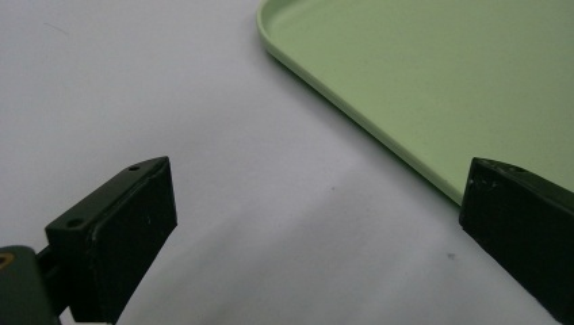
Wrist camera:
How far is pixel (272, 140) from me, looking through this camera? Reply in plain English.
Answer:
About 15.1 cm.
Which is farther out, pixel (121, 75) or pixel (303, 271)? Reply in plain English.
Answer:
Pixel (121, 75), by depth.
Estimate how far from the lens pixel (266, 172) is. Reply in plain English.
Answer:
Close to 14.3 cm.
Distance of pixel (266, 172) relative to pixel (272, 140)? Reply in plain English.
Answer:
~1.9 cm
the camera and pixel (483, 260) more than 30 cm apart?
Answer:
No.
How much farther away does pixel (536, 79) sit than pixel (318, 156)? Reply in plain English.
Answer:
Around 3.3 cm, I think.
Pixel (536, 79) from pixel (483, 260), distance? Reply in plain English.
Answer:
Around 12.8 cm.
